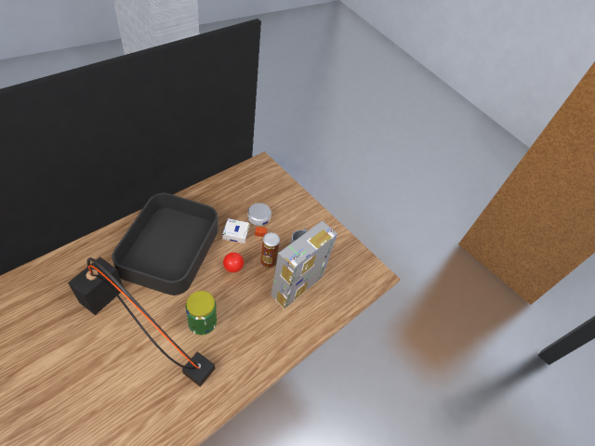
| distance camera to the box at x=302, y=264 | 118 cm |
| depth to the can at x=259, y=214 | 151 cm |
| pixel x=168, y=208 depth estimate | 151 cm |
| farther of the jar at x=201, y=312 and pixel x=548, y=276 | pixel x=548, y=276 |
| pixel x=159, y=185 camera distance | 161 cm |
